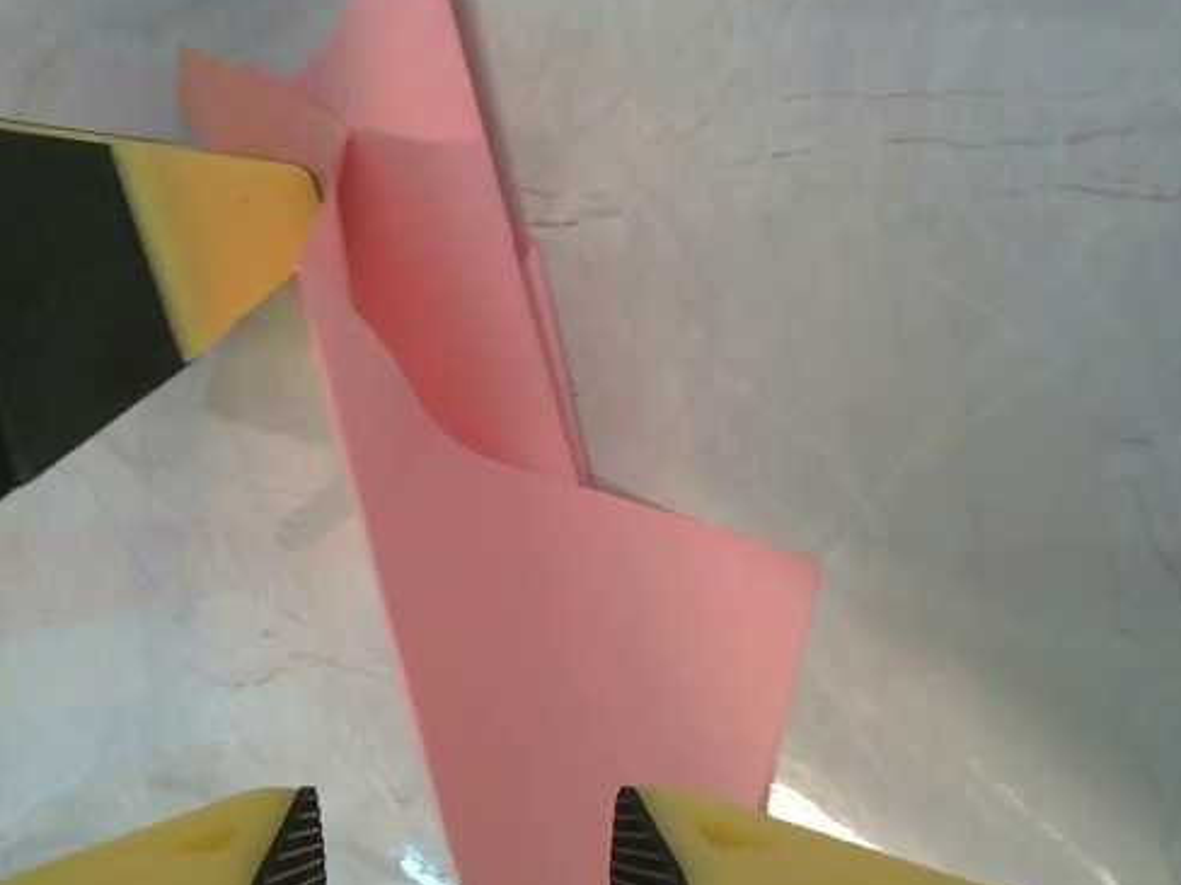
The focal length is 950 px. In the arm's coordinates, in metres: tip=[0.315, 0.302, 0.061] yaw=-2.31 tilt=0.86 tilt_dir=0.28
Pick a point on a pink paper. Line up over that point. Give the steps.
Pink paper: pixel (594, 641)
Where the gripper would land: (725, 721)
Gap right in the picture ≈ -0.022 m
Gap up in the picture ≈ 0.007 m
Picture right, in the arm's axes = (cos(yaw), sin(yaw)) = (cos(-2.31), sin(-2.31)) = (-0.674, -0.739)
Picture up, in the arm's axes = (-sin(yaw), cos(yaw)) = (0.739, -0.674)
Move = gap right × picture right + gap up × picture up = -0.022 × (-0.674, -0.739) + 0.007 × (0.739, -0.674) = (0.020, 0.012) m
New position = tip + move = (0.315, 0.302) + (0.020, 0.012) = (0.335, 0.314) m
Distance to move = √(0.020² + 0.012²) = 0.023 m
Already lined up (within 0.02 m)? 0.023 ≥ 0.02, so no
